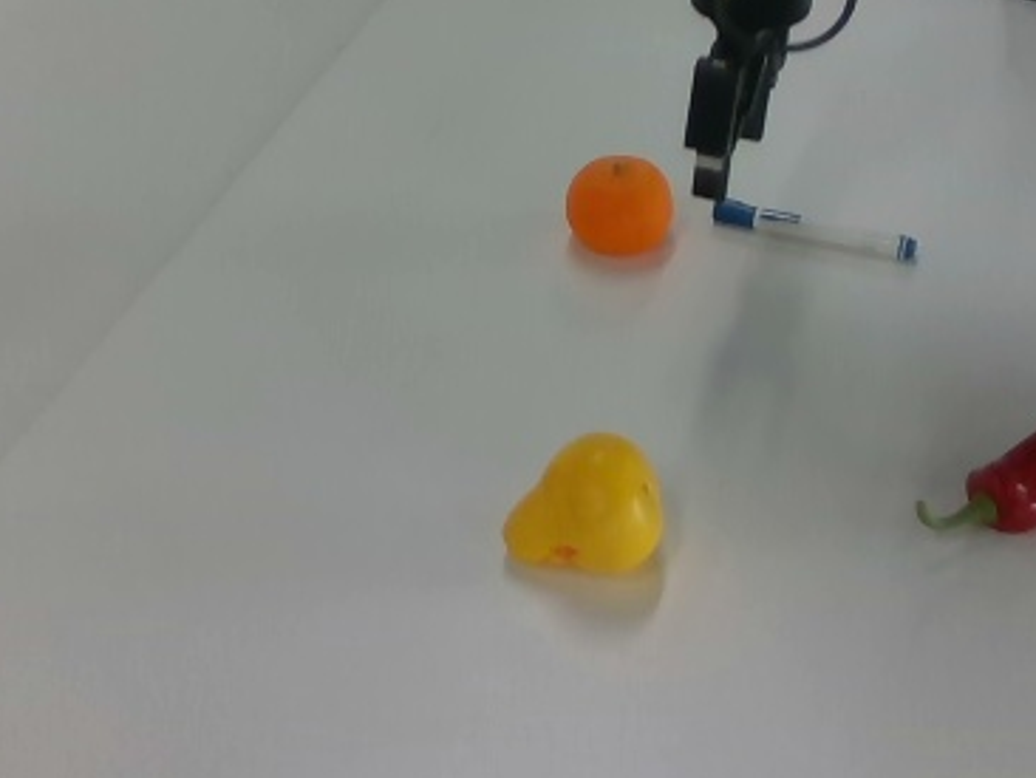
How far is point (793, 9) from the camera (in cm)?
103.3
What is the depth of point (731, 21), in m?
1.03
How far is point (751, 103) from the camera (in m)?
1.06
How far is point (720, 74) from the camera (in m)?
1.02
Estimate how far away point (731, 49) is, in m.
1.04
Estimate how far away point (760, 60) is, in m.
1.06
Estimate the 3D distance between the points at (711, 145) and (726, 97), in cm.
3.3
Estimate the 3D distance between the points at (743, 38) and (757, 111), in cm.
11.9
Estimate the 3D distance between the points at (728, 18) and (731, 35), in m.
0.01
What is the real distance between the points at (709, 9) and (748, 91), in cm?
5.7
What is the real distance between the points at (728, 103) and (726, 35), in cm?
4.5
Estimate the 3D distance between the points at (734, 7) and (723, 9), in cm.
0.8
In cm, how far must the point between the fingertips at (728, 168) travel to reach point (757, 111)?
4.9
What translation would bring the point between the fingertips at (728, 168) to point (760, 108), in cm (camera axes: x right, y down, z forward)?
2.4, -4.0, 1.8
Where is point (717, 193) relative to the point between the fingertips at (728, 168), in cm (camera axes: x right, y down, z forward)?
-1.5, 1.8, -4.8
